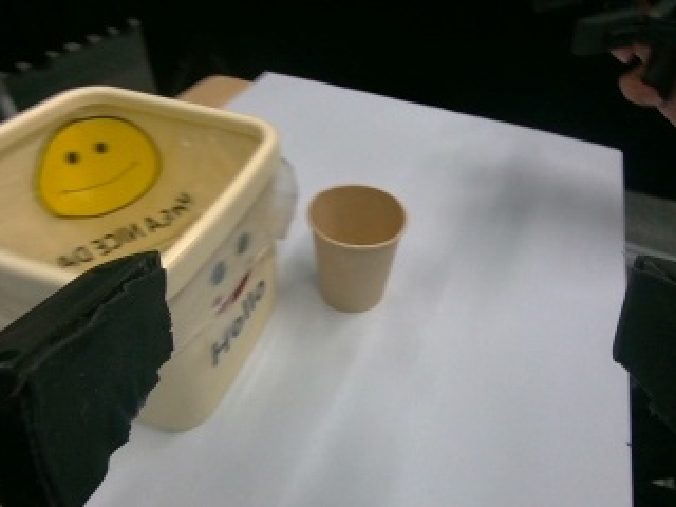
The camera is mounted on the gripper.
**Question:** Please determine how far apart the spot at (358, 294) and the bin at (94, 235) are.
**Answer:** 0.205 metres

**Question:** How far does the spot at (425, 288) sit from the spot at (393, 271)?
**Answer:** 0.032 metres

**Question:** Under 0.9 metres from the camera, the bin at (94, 235)?
**Answer:** yes

